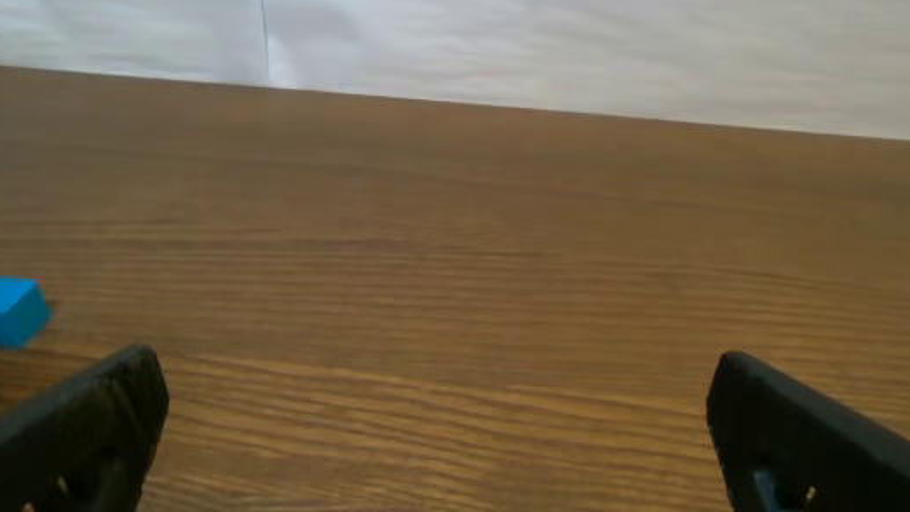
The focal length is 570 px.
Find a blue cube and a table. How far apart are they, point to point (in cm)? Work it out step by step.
Blue cube: pixel (6, 312), depth ≈ 30.5 cm
Table: pixel (488, 235), depth ≈ 42.6 cm
Gap across the image ≈ 27.4 cm
Depth gap = 42.6 − 30.5 = 12.1 cm
Straight-line distance = √(gap across the image² + depth gap²) = √(27.4² + 12.1²) = 30.0 cm
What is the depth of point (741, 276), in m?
0.401
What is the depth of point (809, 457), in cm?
7.2
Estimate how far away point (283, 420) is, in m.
0.283
